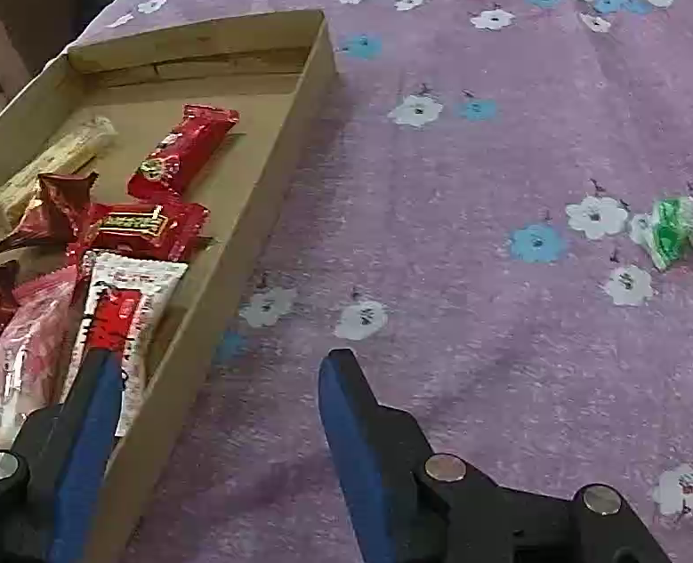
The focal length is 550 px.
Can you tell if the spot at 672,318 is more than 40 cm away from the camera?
no

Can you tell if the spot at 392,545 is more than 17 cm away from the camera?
no

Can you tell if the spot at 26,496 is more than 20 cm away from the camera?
no

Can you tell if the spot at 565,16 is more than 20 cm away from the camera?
yes

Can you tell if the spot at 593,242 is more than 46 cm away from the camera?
no

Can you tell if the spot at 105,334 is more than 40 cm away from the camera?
no

